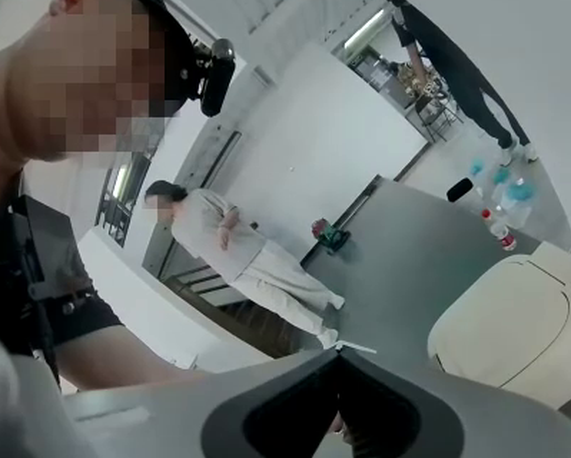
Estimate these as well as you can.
In this photo, of the spot at pixel (x=457, y=289) and the spot at pixel (x=311, y=125), the more distant one is the spot at pixel (x=311, y=125).
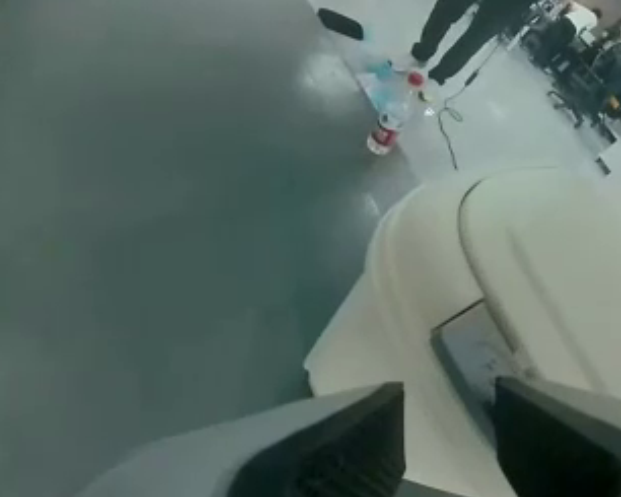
In this photo, of the spot at pixel (x=508, y=211) and the spot at pixel (x=565, y=33), the more distant one is the spot at pixel (x=565, y=33).
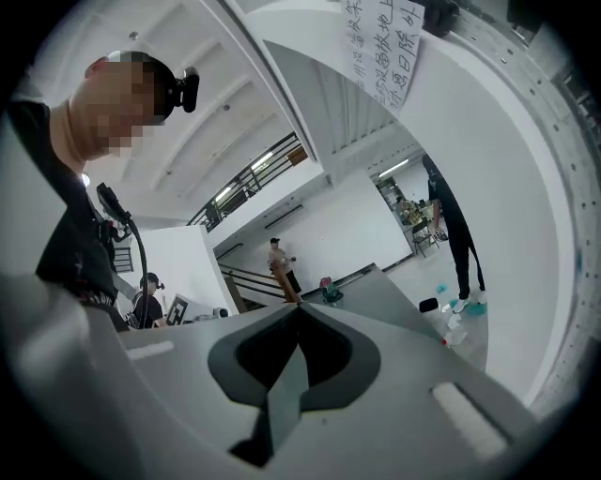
In this photo, of the spot at pixel (x=270, y=193) and the spot at pixel (x=331, y=200), the more distant one is the spot at pixel (x=331, y=200).
